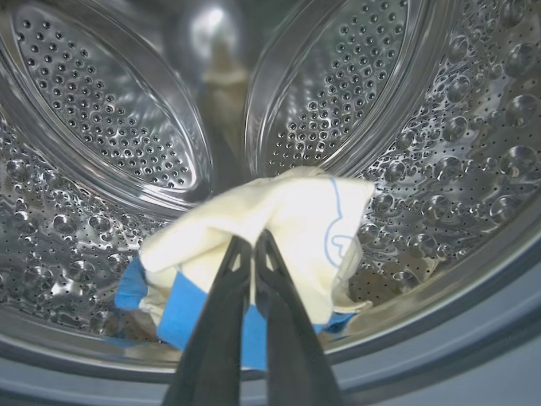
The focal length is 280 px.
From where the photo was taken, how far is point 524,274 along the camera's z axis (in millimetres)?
136

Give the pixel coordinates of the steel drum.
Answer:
[106, 127]

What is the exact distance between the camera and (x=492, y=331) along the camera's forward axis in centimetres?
13.9

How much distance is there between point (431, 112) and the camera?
31.6 centimetres

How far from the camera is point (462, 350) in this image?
14.2 centimetres
